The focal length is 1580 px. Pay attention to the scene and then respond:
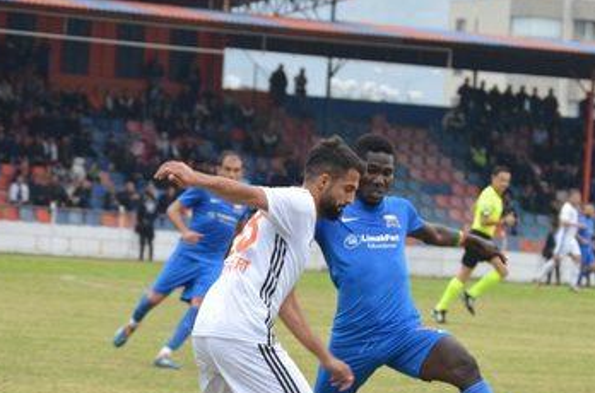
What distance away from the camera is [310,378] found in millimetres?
16142

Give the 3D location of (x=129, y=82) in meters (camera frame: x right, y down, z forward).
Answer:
(-5.36, -3.61, 50.79)

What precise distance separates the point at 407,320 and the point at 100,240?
31.9m

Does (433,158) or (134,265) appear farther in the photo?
(433,158)

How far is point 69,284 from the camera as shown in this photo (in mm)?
29060

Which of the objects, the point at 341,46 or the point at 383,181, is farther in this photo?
the point at 341,46

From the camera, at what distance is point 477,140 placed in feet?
166

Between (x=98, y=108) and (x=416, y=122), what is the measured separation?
11.1 m

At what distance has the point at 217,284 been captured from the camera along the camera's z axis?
8226 mm

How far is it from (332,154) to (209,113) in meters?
39.5

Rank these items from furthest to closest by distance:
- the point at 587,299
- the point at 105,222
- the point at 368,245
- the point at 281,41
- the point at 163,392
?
the point at 281,41, the point at 105,222, the point at 587,299, the point at 163,392, the point at 368,245

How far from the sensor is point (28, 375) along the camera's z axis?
14.8 metres

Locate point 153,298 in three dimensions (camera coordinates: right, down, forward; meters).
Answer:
(-1.52, 1.07, 16.63)

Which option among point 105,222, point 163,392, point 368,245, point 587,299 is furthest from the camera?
point 105,222

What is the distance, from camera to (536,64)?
161 feet

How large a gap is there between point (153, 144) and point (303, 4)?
8636 millimetres

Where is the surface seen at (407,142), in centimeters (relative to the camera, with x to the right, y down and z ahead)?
(356, -174, 5117)

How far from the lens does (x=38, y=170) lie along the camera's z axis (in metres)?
42.4

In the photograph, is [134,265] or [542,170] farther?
[542,170]

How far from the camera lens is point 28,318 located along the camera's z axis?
69.4ft

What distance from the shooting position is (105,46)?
50.0m

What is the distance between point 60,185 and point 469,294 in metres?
17.6

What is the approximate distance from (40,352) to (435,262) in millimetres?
27185
